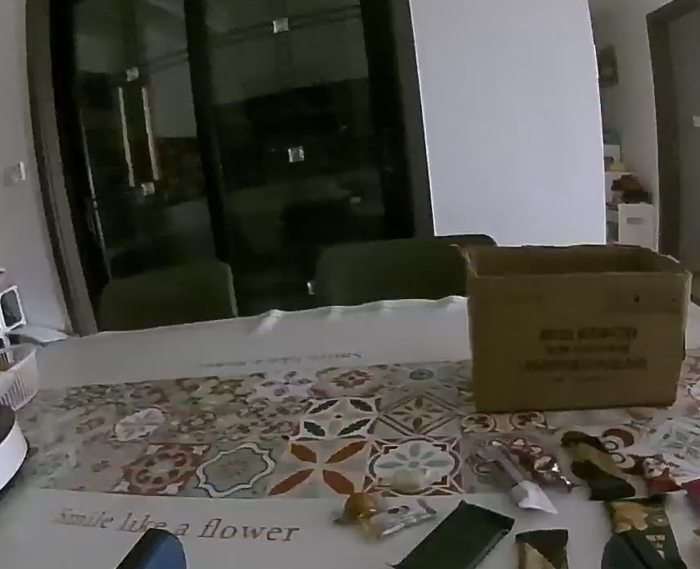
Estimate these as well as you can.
Of the surface at <526, 143> and the surface at <97, 122>, the more remote from the camera is the surface at <97, 122>.
From where the picture was taken, the surface at <249, 214> is about 1.85 m away.
The estimated depth of the surface at <270, 38> from the camera is 1.67 m.
distance from the surface at <527, 418> to the surface at <502, 419> is roughly 0.03 m
The distance from the camera to the surface at <53, 295> is 1.95 m.
